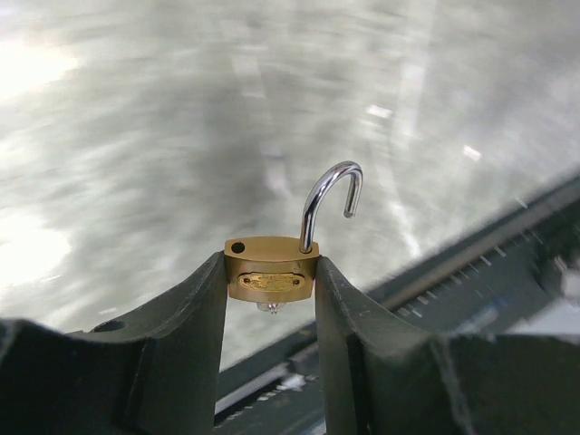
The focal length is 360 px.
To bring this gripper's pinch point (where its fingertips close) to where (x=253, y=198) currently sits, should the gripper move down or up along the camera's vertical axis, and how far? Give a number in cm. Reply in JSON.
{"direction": "up", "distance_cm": 3.1}

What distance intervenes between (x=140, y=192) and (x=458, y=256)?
0.919 feet

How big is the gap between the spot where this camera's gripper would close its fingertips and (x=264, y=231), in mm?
85

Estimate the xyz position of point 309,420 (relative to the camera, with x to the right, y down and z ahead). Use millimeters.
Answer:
(18, 171, 300)

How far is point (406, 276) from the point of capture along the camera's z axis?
30.7 centimetres

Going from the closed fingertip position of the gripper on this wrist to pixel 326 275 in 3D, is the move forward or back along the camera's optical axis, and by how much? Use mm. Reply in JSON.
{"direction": "back", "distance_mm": 33}

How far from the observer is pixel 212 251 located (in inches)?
8.72

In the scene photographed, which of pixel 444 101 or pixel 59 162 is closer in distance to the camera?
pixel 59 162

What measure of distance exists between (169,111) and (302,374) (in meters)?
0.218

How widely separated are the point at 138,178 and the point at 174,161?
0.021m

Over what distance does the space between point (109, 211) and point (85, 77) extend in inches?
2.65

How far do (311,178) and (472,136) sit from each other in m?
0.153

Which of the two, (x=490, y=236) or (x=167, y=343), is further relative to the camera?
(x=490, y=236)

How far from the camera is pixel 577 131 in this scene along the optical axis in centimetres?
35.3

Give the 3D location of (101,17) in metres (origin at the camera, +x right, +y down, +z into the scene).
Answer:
(-0.087, -0.095, 0.164)

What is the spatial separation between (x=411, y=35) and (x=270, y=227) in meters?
0.161

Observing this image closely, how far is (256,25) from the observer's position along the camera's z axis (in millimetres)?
195

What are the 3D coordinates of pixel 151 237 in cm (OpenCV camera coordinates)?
(-7.9, 1.0, 20.3)

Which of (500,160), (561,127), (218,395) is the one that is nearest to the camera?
(218,395)

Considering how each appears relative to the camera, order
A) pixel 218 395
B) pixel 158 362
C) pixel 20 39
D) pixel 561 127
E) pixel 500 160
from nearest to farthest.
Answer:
pixel 158 362 < pixel 20 39 < pixel 218 395 < pixel 500 160 < pixel 561 127

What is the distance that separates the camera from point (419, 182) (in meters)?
0.280

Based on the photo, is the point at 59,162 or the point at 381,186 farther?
the point at 381,186

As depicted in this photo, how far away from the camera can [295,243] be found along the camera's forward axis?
144 millimetres

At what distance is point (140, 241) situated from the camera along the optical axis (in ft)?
0.659

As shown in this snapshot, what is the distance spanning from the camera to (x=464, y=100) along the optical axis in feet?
0.905

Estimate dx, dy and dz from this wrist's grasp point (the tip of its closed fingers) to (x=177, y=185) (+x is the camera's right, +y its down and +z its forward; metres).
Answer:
(-0.057, -0.037, 0.051)

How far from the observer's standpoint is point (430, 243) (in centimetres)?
30.6
